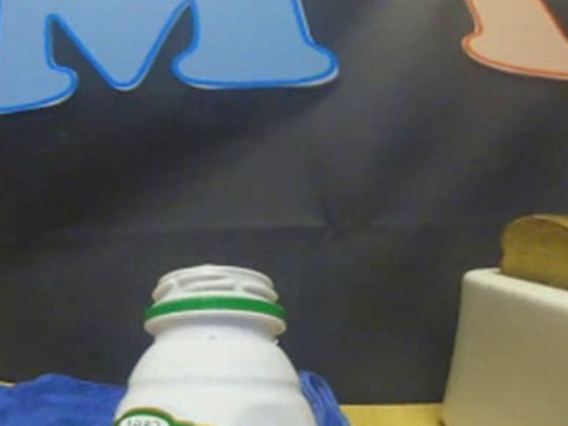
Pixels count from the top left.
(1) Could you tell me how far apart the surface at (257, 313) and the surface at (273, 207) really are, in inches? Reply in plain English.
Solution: Between the surface at (257, 313) and the surface at (273, 207), the distance is 14.1 in.
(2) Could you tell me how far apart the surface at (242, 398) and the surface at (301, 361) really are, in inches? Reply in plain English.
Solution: Between the surface at (242, 398) and the surface at (301, 361), the distance is 15.1 in.
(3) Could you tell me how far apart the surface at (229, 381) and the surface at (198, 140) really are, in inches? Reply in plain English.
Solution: Between the surface at (229, 381) and the surface at (198, 140), the distance is 16.0 in.
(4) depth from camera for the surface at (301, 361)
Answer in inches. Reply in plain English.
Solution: The z-distance from the camera to the surface at (301, 361) is 18.4 in.
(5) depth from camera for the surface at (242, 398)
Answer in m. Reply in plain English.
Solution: The distance between the lens and the surface at (242, 398) is 0.103 m.
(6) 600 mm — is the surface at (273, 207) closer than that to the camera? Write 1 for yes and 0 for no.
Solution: 1
